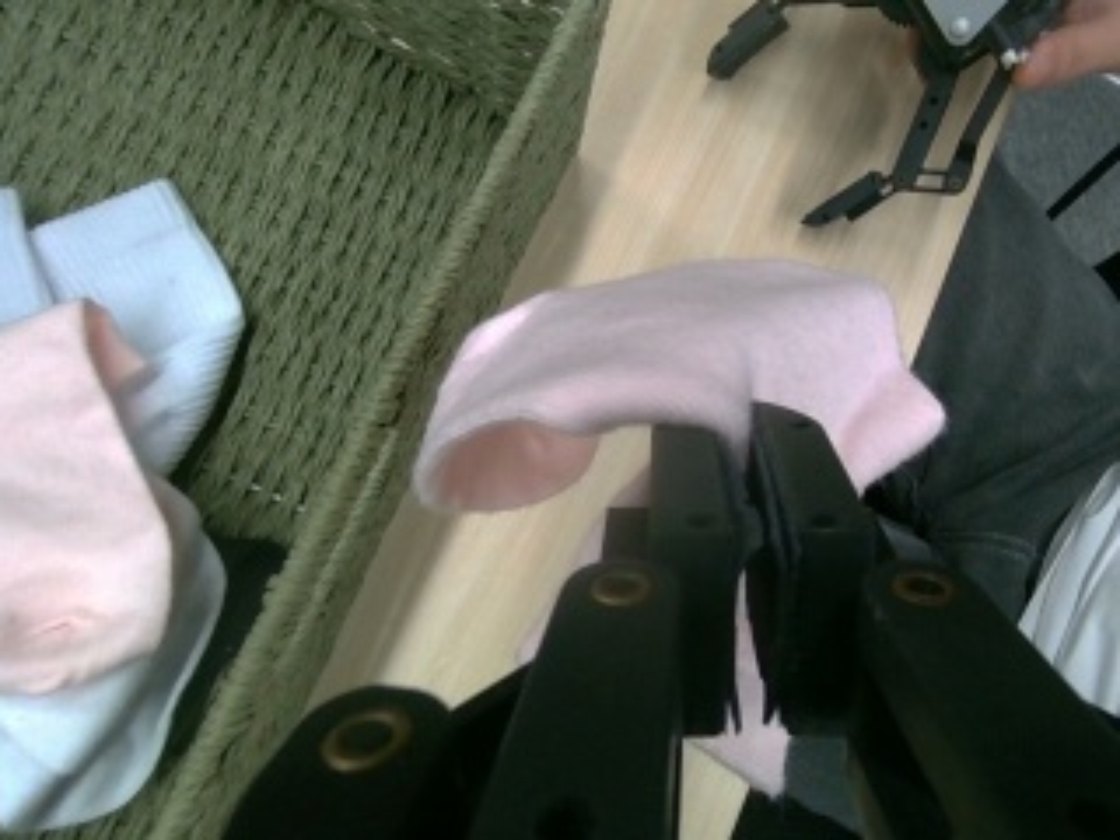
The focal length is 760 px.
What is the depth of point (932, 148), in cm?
36.8
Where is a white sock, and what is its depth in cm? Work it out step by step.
Location: (131, 257)
Edge pixels: (98, 204), (209, 414)
Apparent size = √((209 - 98)² + (414 - 204)²) = 238 px
True size ≈ 8.8 cm
Distance = focal length · true size / apparent size = 760 · 8.8 / 238 = 28.1 cm
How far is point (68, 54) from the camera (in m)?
0.289
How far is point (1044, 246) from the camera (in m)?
0.466
